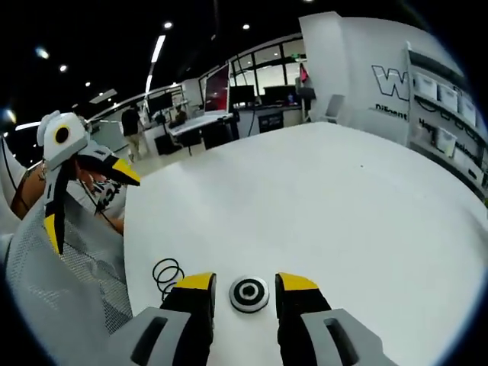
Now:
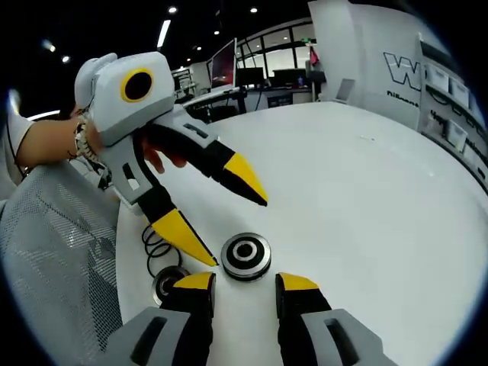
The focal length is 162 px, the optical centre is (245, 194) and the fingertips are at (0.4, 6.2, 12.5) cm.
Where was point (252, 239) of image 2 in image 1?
[255, 282]
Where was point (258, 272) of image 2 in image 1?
[259, 307]
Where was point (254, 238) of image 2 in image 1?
[256, 280]
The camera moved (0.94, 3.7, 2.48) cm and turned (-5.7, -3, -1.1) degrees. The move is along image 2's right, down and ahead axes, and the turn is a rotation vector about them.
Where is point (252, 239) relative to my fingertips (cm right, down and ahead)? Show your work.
In image 1: (255, 282)
Lens distortion: too large to triangulate
Depth by eye ≈ 13.4 cm
Right of the camera ≈ 0.6 cm
Down from the camera ≈ 3.9 cm
From the fingertips = (right, down, depth) − fingertips = (0.6, 3.9, 13.4) − (0.4, 6.2, 12.5) = (0.2, -2.3, 0.9) cm
Would closing now pinch that exact spot? no
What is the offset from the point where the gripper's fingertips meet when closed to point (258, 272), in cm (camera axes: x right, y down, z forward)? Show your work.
In image 1: (259, 307)
Lens distortion: too large to triangulate
Depth by eye ≈ 11.5 cm
Right of the camera ≈ 1.0 cm
Down from the camera ≈ 6.1 cm
From the fingertips = (right, down, depth) − fingertips = (1.0, 6.1, 11.5) − (0.4, 6.2, 12.5) = (0.6, -0.1, -1.0) cm
Would closing now pinch that exact spot? yes
